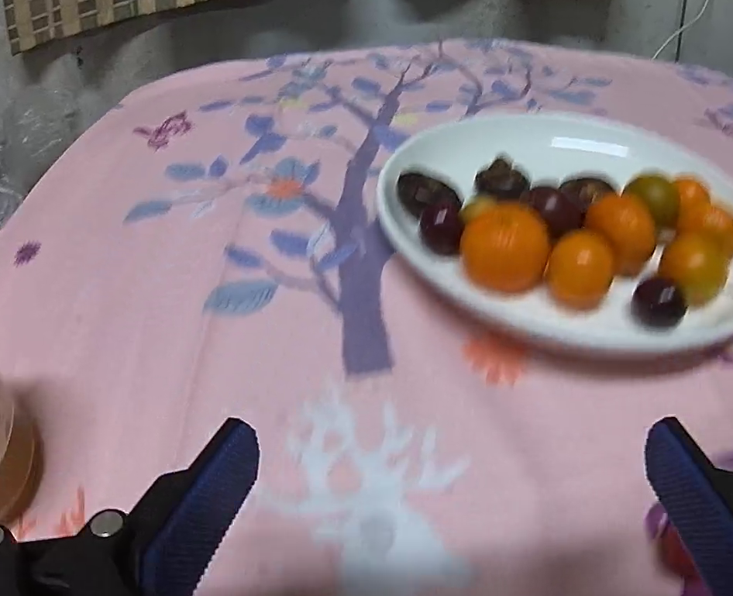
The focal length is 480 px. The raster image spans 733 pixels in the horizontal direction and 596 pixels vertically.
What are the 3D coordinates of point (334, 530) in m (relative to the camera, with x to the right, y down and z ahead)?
(-0.015, 0.087, 0.164)

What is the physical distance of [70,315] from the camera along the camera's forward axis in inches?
10.09

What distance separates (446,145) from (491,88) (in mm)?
173

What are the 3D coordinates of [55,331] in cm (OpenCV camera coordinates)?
(-19.3, 2.0, 24.7)

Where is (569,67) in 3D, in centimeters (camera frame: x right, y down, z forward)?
(25.2, -30.1, 52.3)

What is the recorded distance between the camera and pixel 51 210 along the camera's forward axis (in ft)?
1.133

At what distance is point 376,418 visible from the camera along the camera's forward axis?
0.199m

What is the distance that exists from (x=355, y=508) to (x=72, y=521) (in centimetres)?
13.0

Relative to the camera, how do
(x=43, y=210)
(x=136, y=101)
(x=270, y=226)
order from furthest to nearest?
(x=136, y=101), (x=43, y=210), (x=270, y=226)

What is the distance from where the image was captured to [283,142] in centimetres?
38.9

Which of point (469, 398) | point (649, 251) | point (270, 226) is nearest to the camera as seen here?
point (469, 398)

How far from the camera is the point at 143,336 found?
24.1 cm

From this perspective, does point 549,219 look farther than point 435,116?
No

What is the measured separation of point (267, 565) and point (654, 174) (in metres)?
0.284

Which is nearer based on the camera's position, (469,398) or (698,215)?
(469,398)

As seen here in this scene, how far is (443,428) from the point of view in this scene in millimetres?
191

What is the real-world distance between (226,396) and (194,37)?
100.1 centimetres

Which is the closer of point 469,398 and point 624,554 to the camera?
point 624,554

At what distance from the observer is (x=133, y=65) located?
94.2 centimetres

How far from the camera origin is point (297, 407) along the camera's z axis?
8.10 inches

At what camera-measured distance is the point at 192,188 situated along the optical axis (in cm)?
34.9

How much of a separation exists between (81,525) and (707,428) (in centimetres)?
28.3

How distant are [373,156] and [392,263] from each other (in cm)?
13.1
